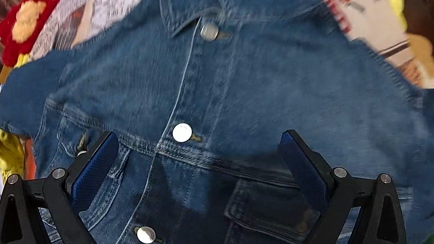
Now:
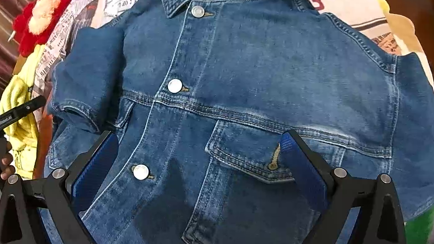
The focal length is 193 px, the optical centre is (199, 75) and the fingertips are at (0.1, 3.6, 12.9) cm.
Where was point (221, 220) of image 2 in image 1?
out of view
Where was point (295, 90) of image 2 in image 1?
[327, 137]
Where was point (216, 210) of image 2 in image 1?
out of view
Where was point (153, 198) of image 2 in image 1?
out of view
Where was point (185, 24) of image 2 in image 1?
[193, 48]
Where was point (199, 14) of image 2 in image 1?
[210, 35]
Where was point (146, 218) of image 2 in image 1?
out of view
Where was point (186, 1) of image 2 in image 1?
[194, 17]
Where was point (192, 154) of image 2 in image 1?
[208, 217]
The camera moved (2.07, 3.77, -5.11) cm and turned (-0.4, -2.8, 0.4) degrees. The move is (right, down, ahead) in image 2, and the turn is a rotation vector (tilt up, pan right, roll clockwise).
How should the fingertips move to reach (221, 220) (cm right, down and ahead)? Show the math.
Same point in image 1: out of view, so can't triangulate
Depth ~ 12.6 cm
Right of the camera ~ 1.9 cm
Down from the camera ~ 12.1 cm
From the fingertips = (right, down, depth) - fingertips = (1.9, 12.1, 12.6) - (0.1, 3.6, 12.9) = (1.8, 8.5, -0.3) cm
If I closed now, would that point be between the fingertips? no
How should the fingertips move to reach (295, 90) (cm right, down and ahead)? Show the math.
Same point in image 1: (327, 137)
Lens distortion: too large to triangulate
Depth ~ 17.8 cm
Right of the camera ~ 9.8 cm
Down from the camera ~ 1.5 cm
From the fingertips = (right, down, depth) - fingertips = (9.8, 1.5, 17.8) - (0.1, 3.6, 12.9) = (9.7, -2.1, 4.9) cm
If I closed now, would that point be between the fingertips? no
